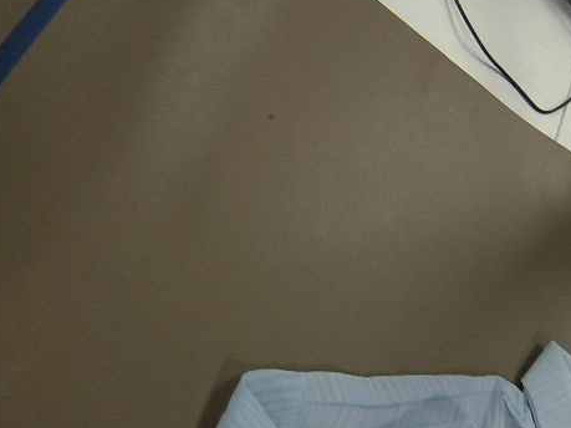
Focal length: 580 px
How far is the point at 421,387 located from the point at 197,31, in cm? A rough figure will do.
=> 23 cm
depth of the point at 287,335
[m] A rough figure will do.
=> 0.30 m
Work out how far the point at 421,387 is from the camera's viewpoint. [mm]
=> 325 mm
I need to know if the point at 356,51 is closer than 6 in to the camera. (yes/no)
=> no
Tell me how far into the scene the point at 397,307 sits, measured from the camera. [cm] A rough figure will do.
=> 33 cm
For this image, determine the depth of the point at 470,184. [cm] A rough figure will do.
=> 38 cm
